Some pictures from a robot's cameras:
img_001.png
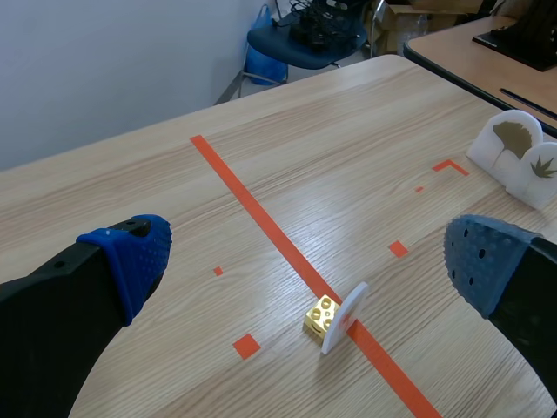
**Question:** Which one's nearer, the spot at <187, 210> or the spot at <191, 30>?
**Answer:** spot at <187, 210>

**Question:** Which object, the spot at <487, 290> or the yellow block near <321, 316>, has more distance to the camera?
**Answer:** yellow block near <321, 316>

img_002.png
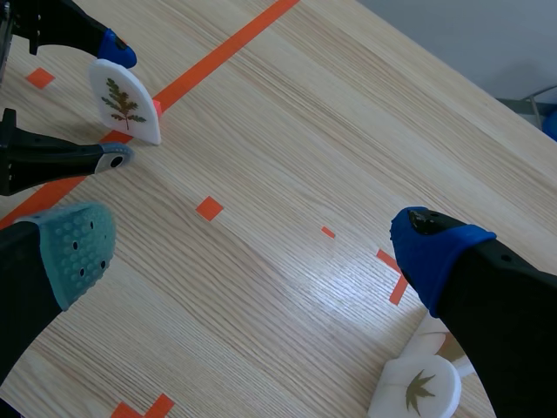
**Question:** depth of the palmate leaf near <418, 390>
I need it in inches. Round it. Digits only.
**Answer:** 10

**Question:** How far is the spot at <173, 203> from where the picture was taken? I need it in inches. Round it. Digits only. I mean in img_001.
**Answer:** 18

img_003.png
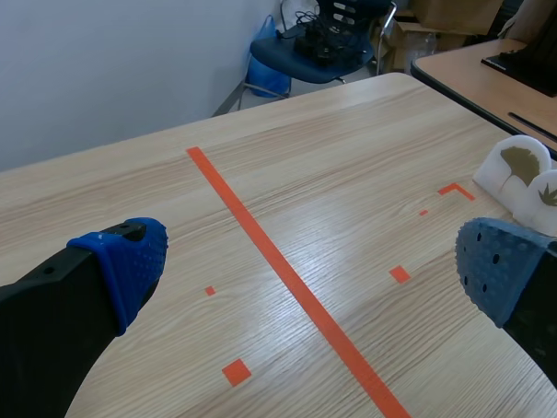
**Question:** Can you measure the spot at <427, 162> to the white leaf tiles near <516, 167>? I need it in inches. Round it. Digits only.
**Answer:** 5

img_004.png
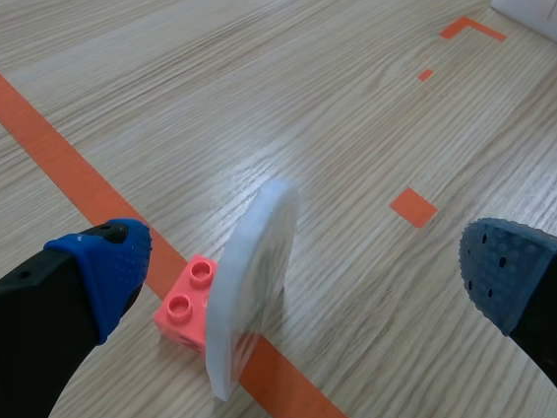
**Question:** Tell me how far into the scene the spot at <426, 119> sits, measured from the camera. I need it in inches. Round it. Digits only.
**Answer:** 10

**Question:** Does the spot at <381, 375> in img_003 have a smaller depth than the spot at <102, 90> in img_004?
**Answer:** nope

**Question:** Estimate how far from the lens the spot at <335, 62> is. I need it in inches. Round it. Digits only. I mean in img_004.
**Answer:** 11

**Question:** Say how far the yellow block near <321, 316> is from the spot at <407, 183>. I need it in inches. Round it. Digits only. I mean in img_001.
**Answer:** 10

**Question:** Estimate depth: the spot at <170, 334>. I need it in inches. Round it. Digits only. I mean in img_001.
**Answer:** 13

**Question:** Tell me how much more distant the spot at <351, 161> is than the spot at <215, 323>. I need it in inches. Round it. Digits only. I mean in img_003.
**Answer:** 8

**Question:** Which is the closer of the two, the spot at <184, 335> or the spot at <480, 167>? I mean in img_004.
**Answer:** spot at <184, 335>

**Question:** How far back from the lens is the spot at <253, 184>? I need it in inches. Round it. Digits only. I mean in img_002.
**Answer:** 14

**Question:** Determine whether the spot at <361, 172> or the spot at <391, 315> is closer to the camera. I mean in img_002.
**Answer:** spot at <391, 315>

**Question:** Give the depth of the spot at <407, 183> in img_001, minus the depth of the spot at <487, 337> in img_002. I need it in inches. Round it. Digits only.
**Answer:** 17

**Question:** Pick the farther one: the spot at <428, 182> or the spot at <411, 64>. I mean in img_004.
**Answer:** spot at <411, 64>

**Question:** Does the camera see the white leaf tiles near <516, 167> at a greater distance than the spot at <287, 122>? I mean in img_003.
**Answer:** nope

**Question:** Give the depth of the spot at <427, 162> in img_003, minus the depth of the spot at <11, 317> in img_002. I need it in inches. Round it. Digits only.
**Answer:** 20

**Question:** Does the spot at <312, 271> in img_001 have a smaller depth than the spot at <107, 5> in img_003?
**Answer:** yep

